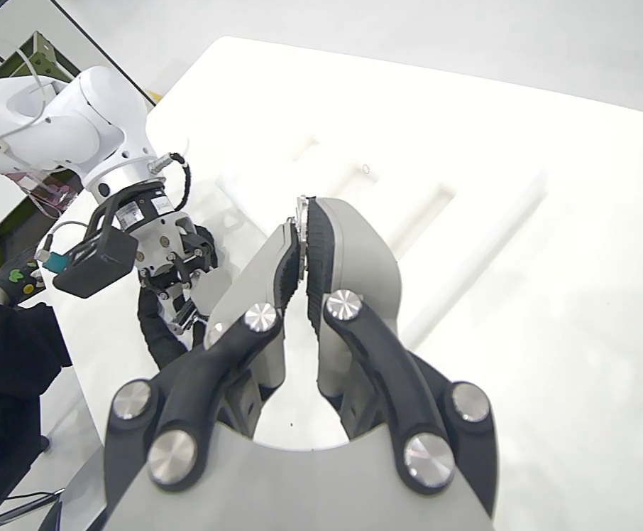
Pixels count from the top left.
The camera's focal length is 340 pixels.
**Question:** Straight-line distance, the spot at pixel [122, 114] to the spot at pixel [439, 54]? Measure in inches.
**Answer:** 49.4 in

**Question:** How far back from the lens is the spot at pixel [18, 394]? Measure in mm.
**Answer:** 614 mm

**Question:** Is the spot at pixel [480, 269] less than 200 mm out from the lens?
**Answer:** no

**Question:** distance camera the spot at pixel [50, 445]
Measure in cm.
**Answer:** 120.5 cm

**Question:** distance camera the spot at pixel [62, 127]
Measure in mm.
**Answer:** 299 mm

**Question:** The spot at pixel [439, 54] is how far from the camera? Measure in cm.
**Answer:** 118.1 cm

